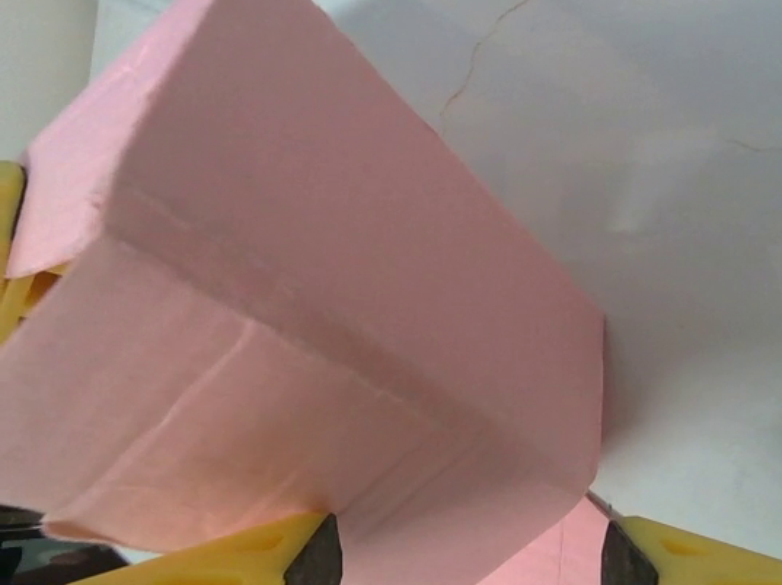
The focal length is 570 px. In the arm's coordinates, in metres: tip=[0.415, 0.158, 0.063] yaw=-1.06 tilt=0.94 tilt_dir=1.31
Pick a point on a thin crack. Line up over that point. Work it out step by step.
Thin crack: pixel (492, 31)
Where the gripper would land: (526, 530)
Gap right in the picture ≈ -0.037 m
Gap up in the picture ≈ 0.136 m
Picture right, in the arm's axes = (cos(yaw), sin(yaw)) = (cos(-1.06), sin(-1.06)) = (0.489, -0.872)
Picture up, in the arm's axes = (-sin(yaw), cos(yaw)) = (0.872, 0.489)
Move = gap right × picture right + gap up × picture up = -0.037 × (0.489, -0.872) + 0.136 × (0.872, 0.489) = (0.100, 0.099) m
Target = tip + move = (0.415, 0.158) + (0.100, 0.099) = (0.515, 0.257) m
Distance to move = √(0.100² + 0.099²) = 0.141 m
Lined up before the move (within 0.02 m)? 0.141 ≥ 0.02, so no
